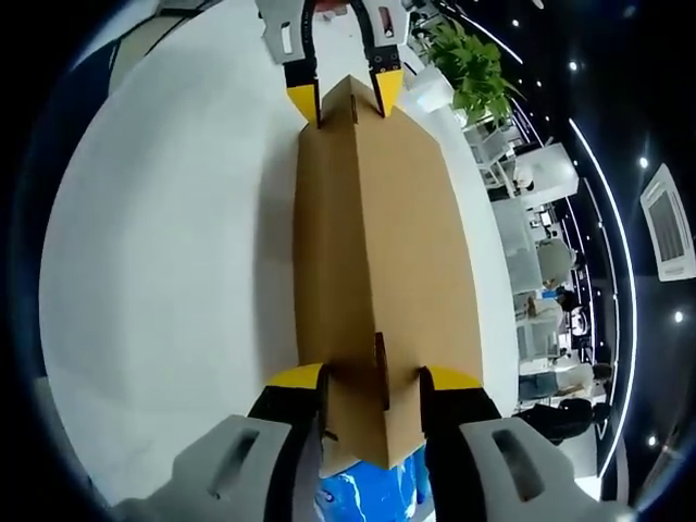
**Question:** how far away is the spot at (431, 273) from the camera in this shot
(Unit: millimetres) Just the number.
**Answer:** 156

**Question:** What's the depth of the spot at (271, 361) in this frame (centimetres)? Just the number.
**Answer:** 15.9

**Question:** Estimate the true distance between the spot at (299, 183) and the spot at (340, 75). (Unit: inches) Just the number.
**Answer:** 12.5

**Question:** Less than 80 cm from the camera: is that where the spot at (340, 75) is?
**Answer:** yep

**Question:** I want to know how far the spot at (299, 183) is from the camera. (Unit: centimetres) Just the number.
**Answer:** 20.3

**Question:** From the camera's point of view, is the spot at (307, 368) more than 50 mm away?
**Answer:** yep

